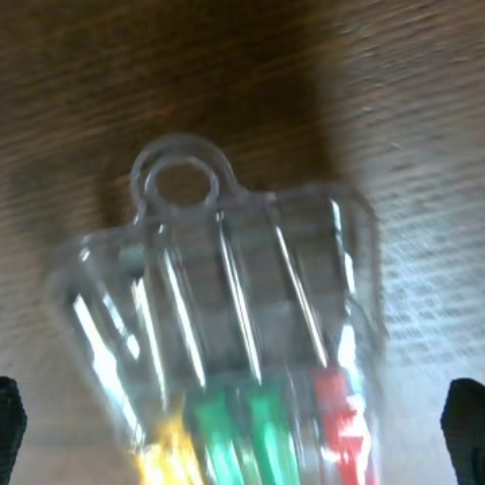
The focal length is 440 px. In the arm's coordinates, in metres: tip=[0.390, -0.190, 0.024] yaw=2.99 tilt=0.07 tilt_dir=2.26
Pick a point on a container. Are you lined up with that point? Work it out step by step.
Container: pixel (214, 297)
Going straight down, the gripper lands at: (225, 315)
Offset right in the image ≈ -0.003 m
Offset up in the image ≈ 0.007 m
Image right, in the arm's axes = (cos(yaw), sin(yaw)) = (cos(2.99), sin(2.99)) = (-0.989, 0.151)
Image up, in the arm's axes = (-sin(yaw), cos(yaw)) = (-0.151, -0.989)
Move = offset right * image right + offset up * image up = -0.003 * (-0.989, 0.151) + 0.007 * (-0.151, -0.989) = (0.002, -0.007) m
Target = tip + move = (0.390, -0.190) + (0.002, -0.007) = (0.392, -0.197) m
Length of the move = sqrt(0.002^2 + (-0.007)^2) = 0.007 m
Lined up (within 0.02 m)? 0.007 < 0.02, so yes
